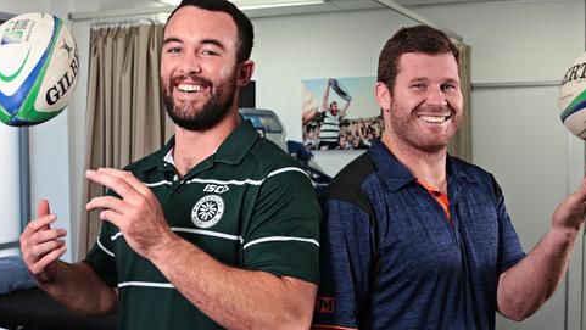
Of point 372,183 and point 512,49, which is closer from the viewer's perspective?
point 372,183

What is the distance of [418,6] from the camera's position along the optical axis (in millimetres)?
6317

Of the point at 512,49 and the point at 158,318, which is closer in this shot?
the point at 158,318

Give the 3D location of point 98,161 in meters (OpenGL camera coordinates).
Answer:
(-1.13, 0.02, -4.64)

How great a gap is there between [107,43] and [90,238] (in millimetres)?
1140

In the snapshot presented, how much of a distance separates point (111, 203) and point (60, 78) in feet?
2.88

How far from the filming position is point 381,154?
67.3 inches

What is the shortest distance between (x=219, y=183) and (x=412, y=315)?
0.47 metres

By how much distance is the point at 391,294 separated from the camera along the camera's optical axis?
1.57 metres

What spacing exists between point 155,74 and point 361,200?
119 inches

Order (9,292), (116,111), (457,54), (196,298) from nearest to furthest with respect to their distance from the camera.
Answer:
(196,298)
(457,54)
(9,292)
(116,111)

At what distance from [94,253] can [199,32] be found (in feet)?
1.88

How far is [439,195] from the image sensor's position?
1707 mm

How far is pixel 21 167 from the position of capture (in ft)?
17.1

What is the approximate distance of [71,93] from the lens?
2054mm

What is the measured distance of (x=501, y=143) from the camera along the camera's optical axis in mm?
6171

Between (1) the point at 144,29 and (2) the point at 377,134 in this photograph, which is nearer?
(1) the point at 144,29

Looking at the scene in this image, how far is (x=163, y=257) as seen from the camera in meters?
1.23

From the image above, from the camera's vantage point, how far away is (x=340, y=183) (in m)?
1.65

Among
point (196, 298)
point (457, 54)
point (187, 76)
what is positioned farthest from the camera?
point (457, 54)

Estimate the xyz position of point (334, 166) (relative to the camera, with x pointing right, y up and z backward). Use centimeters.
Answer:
(35, -1, -661)

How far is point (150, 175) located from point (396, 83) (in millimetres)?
553

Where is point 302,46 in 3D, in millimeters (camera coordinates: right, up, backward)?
(83, 993, -6655)
